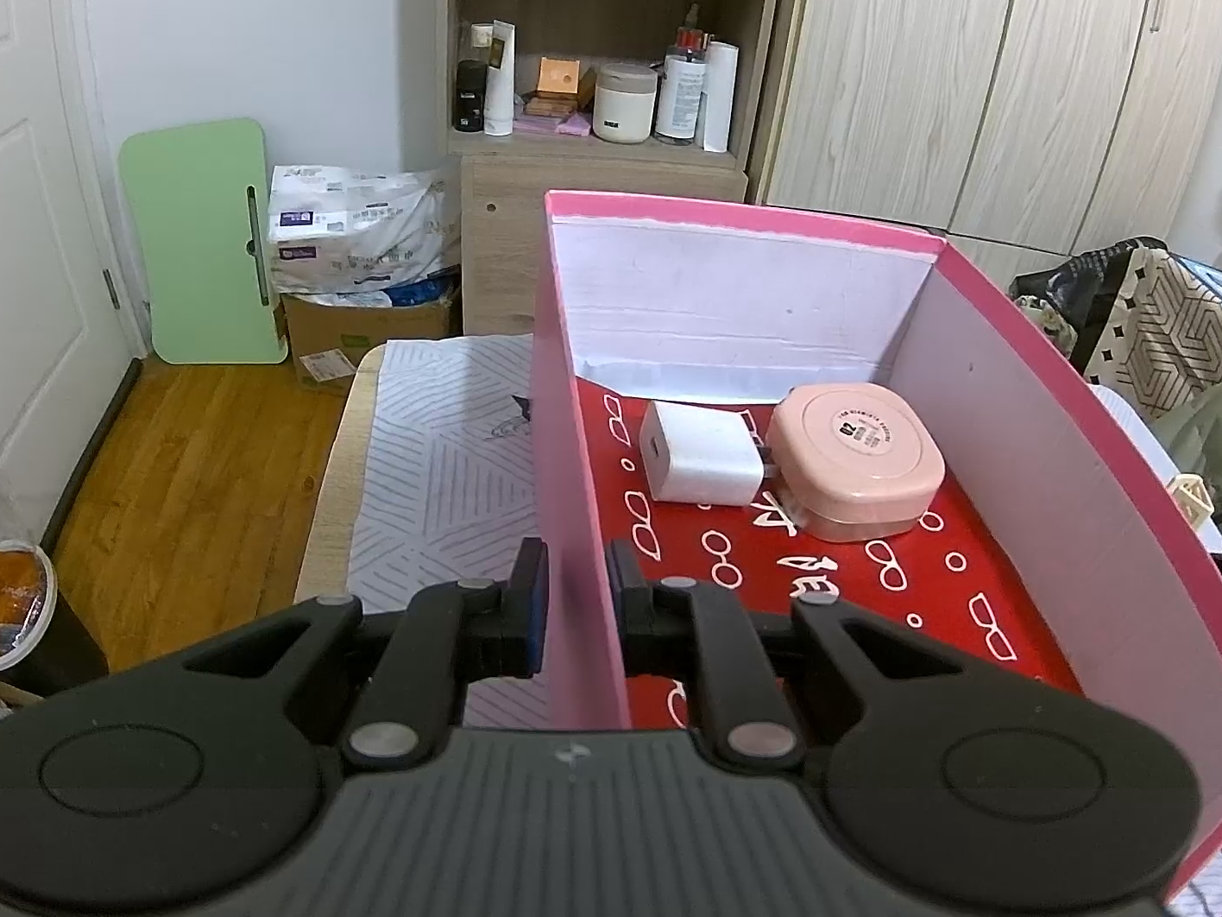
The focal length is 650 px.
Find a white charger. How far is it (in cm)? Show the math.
Position in the image: (701, 456)
Opposite edges: (640, 449), (761, 458)
Apparent size = sqrt((761 - 640)^2 + (458 - 449)^2) = 121 px
Real size ≈ 5.1 cm
Distance from the camera = focal length * real size / apparent size = 650 * 5.1 / 121 = 27.4 cm
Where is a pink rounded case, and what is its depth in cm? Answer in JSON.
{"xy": [859, 464], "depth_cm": 25.4}
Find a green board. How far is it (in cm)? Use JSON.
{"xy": [188, 179], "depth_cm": 118.4}
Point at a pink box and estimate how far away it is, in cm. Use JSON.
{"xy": [658, 296], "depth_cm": 29.4}
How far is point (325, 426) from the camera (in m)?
1.30
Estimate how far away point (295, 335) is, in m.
1.28
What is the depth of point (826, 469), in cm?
25.1
